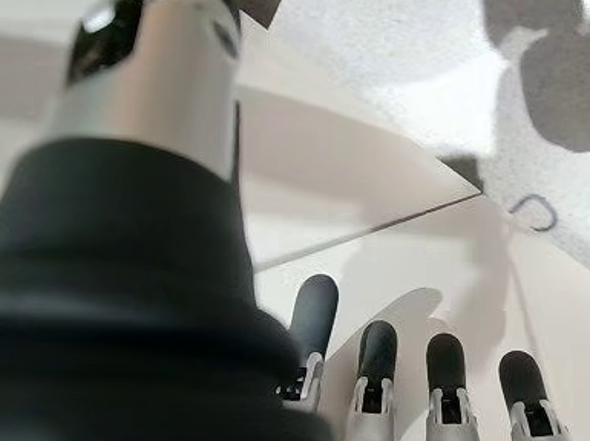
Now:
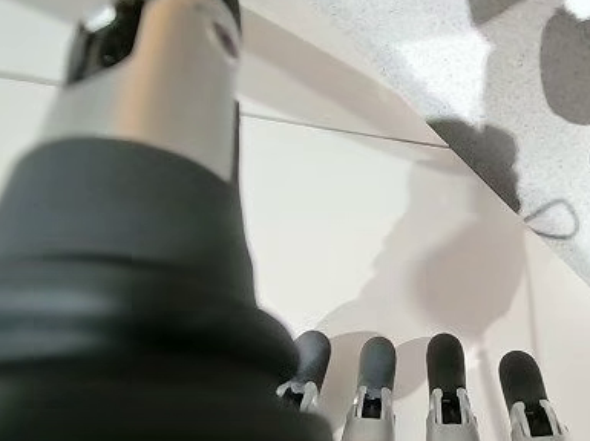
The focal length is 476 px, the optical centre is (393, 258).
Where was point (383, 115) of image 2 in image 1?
[417, 179]
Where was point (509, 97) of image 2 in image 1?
[532, 126]
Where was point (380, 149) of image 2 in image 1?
[436, 230]
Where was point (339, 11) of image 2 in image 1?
[334, 61]
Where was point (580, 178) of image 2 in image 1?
out of view
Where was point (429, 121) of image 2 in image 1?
[449, 163]
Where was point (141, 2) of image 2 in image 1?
on the gripper
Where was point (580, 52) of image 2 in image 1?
out of view
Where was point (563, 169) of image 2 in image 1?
out of view
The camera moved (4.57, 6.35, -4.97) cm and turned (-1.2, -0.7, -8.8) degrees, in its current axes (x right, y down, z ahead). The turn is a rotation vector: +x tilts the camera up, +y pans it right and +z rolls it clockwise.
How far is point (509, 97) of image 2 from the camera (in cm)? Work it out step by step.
In image 1: (532, 126)
Lens distortion: small
Corrected for the turn = (532, 126) rotated by (1.2, 0.7, 8.8) degrees = (559, 138)
Shift in x = 559 - 509 = 50 px
Pixels from centre = 559 - 393 = 166 px
Depth = (focal length × move right - pixels from centre × move ahead) / shift = (476 × 4.57 - 166 × (-4.97)) / 50 = (2175.32 - (-825.02)) / 50 = 3000.34 / 50 = 60.0 cm
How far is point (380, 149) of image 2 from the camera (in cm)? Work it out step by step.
In image 1: (436, 230)
Lens distortion: small
Corrected for the turn = (436, 230) rotated by (1.2, 0.7, 8.8) degrees = (446, 227)
Shift in y = 227 - 149 = 78 px
Pixels from centre = 227 - 258 = -31 px
Depth = (focal length × move down - pixels from centre × move ahead) / shift = (476 × 6.35 - (-31) × (-4.97)) / 78 = (3022.6 - 154.07) / 78 = 2868.53 / 78 = 36.8 cm
